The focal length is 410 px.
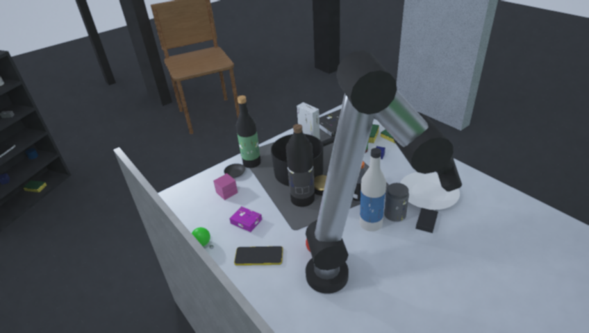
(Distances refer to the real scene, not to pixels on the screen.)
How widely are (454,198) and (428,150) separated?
0.637 metres

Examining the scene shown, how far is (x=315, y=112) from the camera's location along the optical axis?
1650 millimetres

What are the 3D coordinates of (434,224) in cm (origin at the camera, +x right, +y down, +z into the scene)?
(45.5, 18.9, 134.2)

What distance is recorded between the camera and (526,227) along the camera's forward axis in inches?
52.57

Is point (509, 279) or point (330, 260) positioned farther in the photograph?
point (509, 279)

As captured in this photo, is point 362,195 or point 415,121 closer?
point 415,121

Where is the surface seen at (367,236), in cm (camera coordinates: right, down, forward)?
(23.9, 22.8, 134.8)

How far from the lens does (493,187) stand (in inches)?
58.81

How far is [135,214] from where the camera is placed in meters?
2.431

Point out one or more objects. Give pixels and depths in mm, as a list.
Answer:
- box [426, 220]: 1359 mm
- bottle [373, 194]: 1264 mm
- bowl [235, 170]: 1666 mm
- plate [428, 191]: 1492 mm

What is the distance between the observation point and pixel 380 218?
1.340 metres

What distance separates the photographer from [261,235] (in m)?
1.380

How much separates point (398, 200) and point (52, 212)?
84.56 inches

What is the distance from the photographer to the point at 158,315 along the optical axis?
1.886 meters

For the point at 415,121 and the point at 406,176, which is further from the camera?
the point at 406,176

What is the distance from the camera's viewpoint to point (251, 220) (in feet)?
4.585

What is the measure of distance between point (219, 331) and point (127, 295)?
3.022 feet

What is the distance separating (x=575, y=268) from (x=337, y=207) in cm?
75.7
